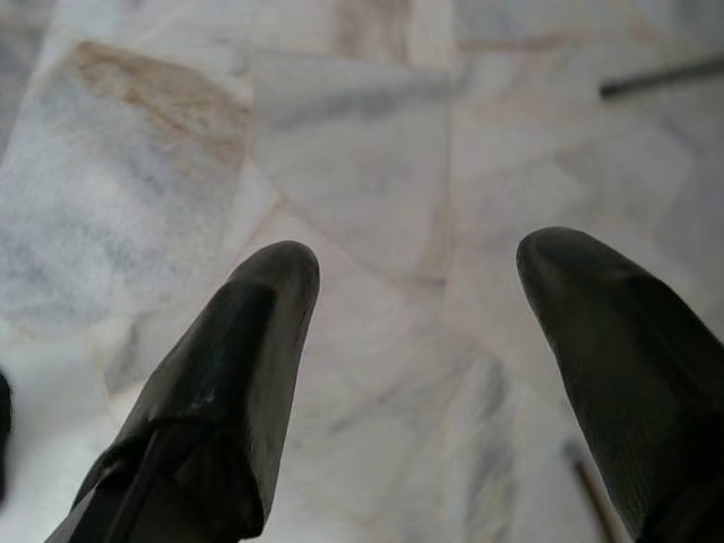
Measured from the camera, the farther of the point at (308, 416) and the point at (520, 204) is the point at (520, 204).
The point at (701, 294) is at a depth of 83.4 cm.
Measured from the camera, the point at (498, 34) is 82.2 cm away.
Measured from the camera, the point at (481, 477) is 69.0 cm away.
